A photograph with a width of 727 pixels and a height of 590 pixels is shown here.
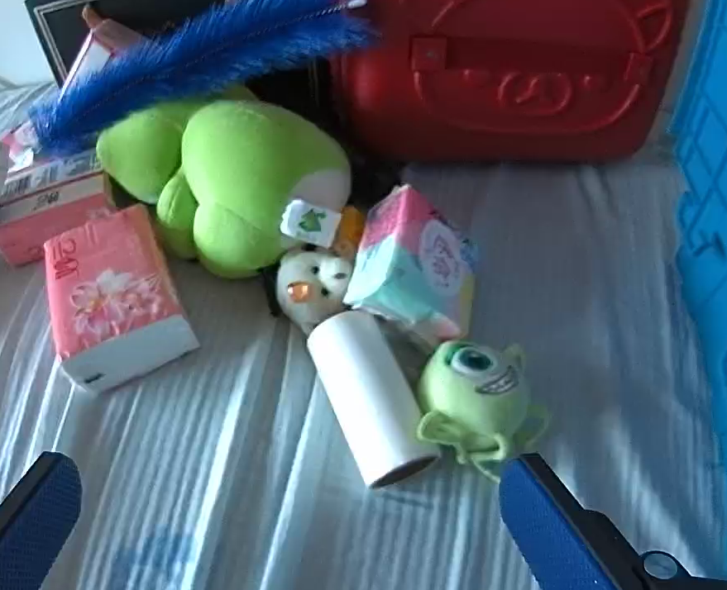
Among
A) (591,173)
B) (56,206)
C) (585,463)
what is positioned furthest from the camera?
(591,173)

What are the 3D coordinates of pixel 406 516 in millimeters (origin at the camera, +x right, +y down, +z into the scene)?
(28, 128, 276)

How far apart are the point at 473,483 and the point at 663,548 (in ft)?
0.466

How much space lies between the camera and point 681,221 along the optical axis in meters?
0.311

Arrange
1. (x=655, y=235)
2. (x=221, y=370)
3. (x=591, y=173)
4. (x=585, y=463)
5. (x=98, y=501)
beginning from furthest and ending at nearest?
(x=591, y=173)
(x=655, y=235)
(x=221, y=370)
(x=585, y=463)
(x=98, y=501)

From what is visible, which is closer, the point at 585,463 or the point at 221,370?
the point at 585,463

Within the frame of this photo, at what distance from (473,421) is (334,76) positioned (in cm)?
28.7

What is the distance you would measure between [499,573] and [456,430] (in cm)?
9.3

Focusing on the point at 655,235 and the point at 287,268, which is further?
the point at 655,235

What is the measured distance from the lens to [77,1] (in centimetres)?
34.7

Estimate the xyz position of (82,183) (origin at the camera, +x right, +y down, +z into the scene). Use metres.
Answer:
(-0.228, -0.095, 0.366)

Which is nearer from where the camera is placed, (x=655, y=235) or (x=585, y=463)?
(x=585, y=463)

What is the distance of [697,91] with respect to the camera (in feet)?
0.905

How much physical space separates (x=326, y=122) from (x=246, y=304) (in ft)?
0.556

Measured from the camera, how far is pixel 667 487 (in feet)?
0.921

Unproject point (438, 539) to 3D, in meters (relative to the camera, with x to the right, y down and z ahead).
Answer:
(0.047, 0.139, 0.269)

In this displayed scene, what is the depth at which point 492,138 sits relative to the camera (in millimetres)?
401

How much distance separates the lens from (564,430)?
306mm

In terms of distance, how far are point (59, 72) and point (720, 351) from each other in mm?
607

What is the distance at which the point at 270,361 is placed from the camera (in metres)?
0.330

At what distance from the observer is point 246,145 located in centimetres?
31.7

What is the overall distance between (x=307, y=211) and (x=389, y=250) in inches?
2.36

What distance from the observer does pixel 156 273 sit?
12.32 inches
